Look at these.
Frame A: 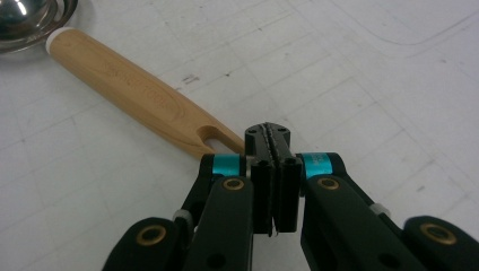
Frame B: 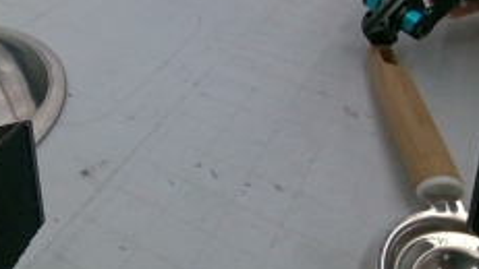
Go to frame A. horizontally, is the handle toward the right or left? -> Left
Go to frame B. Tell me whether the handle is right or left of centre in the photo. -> Right
